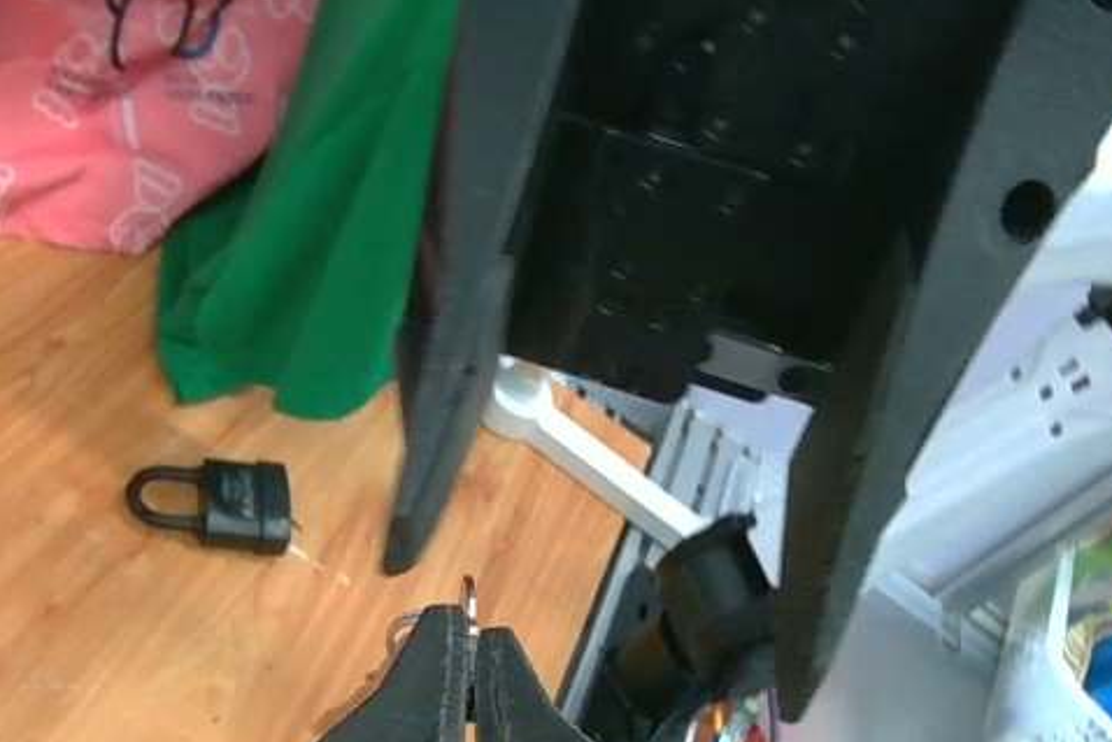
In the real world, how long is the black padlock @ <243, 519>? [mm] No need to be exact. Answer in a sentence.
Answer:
The true length of the black padlock @ <243, 519>, not its pixel size, is 86 millimetres.
